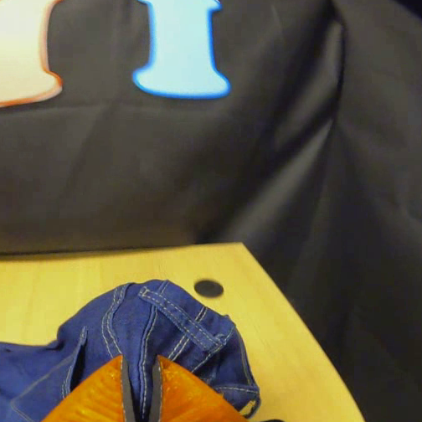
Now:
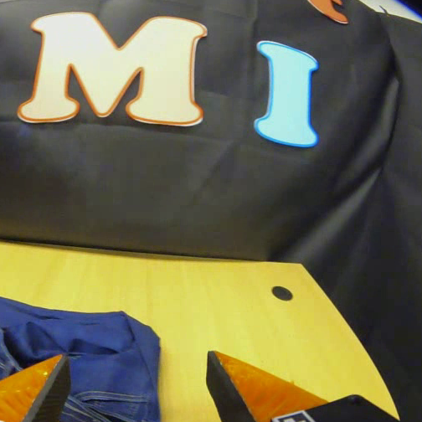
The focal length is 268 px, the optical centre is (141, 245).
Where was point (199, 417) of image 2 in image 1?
out of view
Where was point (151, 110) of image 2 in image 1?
out of view
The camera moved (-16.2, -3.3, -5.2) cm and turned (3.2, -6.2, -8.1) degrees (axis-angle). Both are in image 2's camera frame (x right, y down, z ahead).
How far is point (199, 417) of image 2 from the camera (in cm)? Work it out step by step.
In image 1: out of view, so can't triangulate
Depth by eye ≈ 29.0 cm
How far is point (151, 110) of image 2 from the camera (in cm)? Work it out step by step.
In image 1: out of view, so can't triangulate
Depth by eye ≈ 39.0 cm
